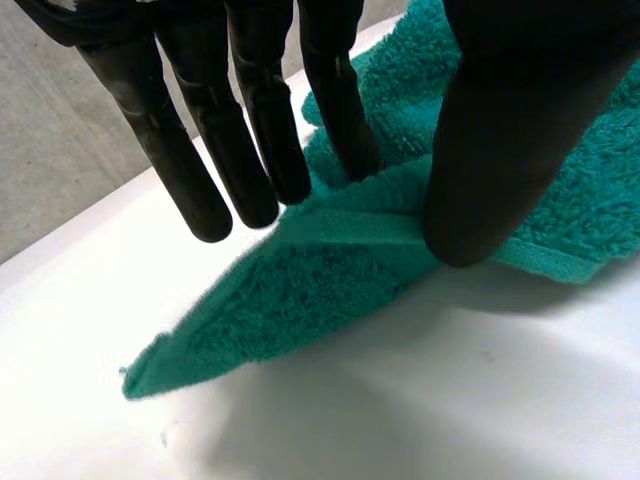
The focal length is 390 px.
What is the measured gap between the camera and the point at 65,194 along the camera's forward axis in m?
0.548

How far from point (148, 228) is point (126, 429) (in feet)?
0.746

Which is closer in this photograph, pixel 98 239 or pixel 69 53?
pixel 98 239

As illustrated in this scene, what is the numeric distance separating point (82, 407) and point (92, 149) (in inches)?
19.18

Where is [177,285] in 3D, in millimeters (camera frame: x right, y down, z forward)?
(-91, 27, 249)

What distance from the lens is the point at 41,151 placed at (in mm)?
523

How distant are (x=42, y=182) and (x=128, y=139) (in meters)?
0.131

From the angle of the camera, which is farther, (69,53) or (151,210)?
(69,53)

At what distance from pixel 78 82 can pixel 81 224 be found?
21.0 cm

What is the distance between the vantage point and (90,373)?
0.204 m

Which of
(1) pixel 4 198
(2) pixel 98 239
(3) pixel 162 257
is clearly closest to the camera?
(3) pixel 162 257

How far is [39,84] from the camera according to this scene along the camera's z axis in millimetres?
513

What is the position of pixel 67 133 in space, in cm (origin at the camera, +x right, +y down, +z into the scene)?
(-35.2, -15.3, 54.0)

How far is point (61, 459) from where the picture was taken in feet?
0.530

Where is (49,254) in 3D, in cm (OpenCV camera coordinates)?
(-30.4, 1.2, 43.5)

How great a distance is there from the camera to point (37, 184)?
20.70 inches

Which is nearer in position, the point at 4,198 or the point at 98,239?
the point at 98,239

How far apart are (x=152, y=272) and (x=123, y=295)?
0.94 inches

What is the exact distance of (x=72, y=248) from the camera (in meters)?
0.411

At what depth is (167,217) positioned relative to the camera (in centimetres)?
35.9

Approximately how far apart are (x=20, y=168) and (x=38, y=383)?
1.382 ft

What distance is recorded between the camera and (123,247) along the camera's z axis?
0.341 m

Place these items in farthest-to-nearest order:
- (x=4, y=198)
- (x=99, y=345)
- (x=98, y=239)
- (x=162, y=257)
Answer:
(x=4, y=198) > (x=98, y=239) > (x=162, y=257) > (x=99, y=345)
